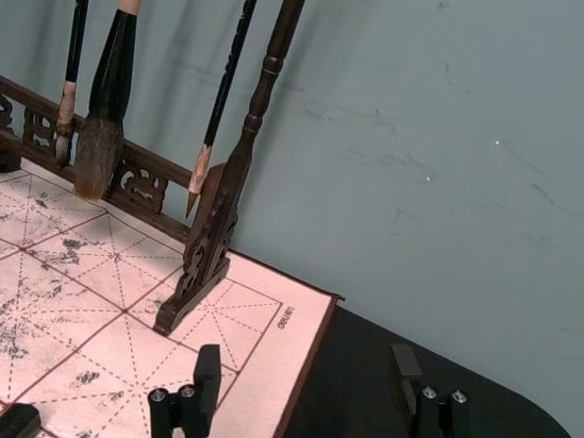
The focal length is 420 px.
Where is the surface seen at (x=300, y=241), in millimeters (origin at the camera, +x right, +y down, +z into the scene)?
(9, 24, 432)

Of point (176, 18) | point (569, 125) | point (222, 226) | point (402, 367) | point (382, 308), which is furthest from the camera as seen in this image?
point (382, 308)

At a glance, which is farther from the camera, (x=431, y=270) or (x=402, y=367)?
(x=431, y=270)

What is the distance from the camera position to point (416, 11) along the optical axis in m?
0.34

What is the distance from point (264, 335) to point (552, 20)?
0.33m

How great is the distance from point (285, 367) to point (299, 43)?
0.28 m

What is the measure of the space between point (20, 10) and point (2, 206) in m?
0.22

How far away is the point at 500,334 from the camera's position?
1.342 feet

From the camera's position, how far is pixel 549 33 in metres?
0.32

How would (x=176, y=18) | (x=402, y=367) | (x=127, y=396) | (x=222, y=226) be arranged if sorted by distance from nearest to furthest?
1. (x=402, y=367)
2. (x=127, y=396)
3. (x=222, y=226)
4. (x=176, y=18)

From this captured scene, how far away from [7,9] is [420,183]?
460 mm

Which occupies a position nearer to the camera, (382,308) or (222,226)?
(222,226)

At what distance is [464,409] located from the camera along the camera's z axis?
0.425 ft

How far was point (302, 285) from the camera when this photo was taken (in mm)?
428

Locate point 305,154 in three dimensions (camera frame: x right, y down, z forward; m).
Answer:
(0.013, -0.062, 0.403)

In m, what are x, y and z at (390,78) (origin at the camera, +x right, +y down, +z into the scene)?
(0.085, -0.121, 0.362)

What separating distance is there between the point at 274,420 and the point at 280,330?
0.09m

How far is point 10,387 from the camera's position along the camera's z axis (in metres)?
0.23

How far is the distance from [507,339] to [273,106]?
320 millimetres

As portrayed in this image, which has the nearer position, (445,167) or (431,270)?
(445,167)

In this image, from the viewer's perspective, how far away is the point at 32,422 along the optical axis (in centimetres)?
20.9

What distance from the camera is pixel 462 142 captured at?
36.4 centimetres

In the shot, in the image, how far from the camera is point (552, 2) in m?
0.32
